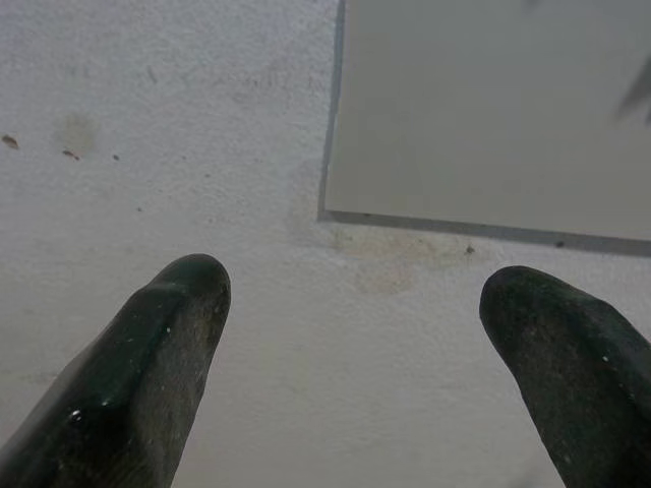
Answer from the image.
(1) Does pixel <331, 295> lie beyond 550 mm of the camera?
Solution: No.
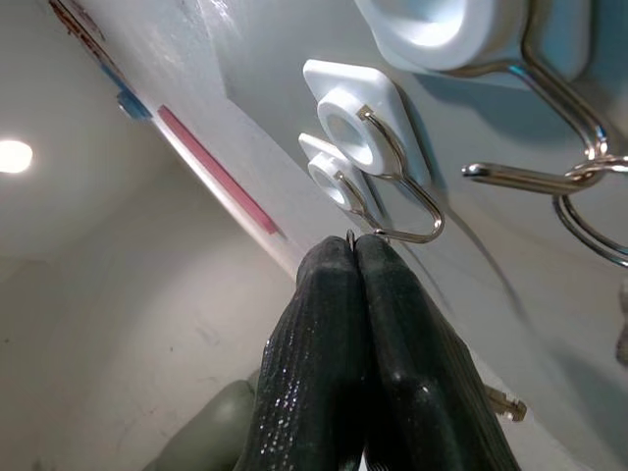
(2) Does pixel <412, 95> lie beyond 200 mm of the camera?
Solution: No.
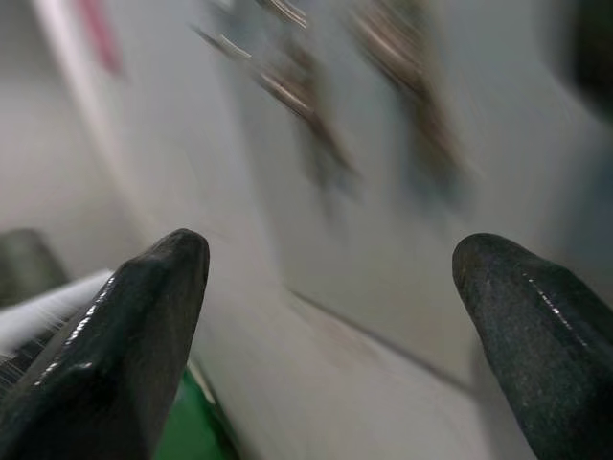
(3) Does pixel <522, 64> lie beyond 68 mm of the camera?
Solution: Yes.
